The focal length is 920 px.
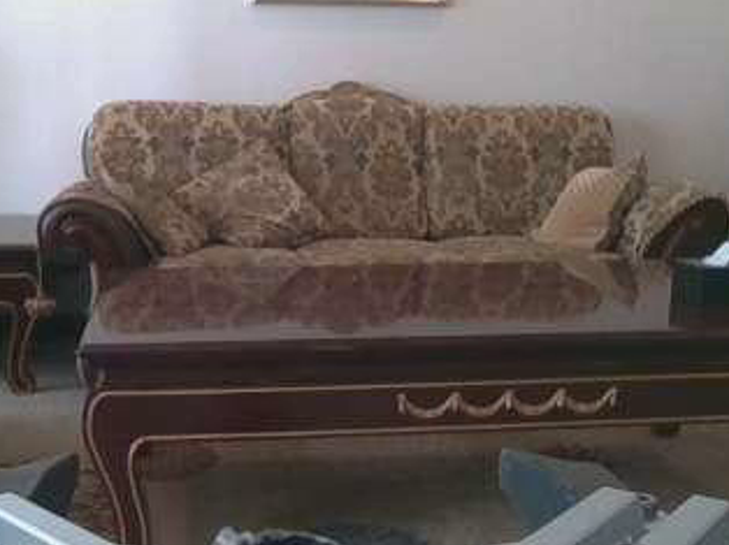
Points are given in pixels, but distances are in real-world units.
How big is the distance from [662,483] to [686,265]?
586mm

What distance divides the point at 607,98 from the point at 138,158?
201.2 centimetres

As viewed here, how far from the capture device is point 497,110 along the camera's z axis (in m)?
3.698

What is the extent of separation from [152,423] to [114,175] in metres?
1.458

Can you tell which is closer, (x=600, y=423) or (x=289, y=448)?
(x=600, y=423)

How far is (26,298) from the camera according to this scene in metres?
2.833

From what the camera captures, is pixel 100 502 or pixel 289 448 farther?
pixel 289 448

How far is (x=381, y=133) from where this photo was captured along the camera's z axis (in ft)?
11.703

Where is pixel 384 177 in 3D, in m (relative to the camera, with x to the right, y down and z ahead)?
(0.069, -0.365, 3.556)

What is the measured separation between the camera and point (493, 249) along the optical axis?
3363 mm

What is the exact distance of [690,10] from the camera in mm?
4046

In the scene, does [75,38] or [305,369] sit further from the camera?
[75,38]

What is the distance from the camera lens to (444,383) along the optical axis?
6.063 feet

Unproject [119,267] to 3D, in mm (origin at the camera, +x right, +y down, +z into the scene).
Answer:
(-770, -14, 2815)

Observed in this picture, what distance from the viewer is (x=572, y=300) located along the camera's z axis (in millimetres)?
2190

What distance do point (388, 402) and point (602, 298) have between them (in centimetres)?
67.2

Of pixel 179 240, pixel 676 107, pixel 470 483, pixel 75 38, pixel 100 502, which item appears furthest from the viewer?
pixel 676 107

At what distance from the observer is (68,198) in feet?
9.004

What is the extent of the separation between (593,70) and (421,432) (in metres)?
2.581

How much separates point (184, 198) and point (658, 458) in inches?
68.72

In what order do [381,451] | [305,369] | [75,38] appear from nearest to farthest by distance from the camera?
[305,369] < [381,451] < [75,38]

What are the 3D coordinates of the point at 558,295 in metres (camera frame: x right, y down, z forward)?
(0.446, 0.054, 2.216)

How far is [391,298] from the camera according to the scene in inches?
85.29
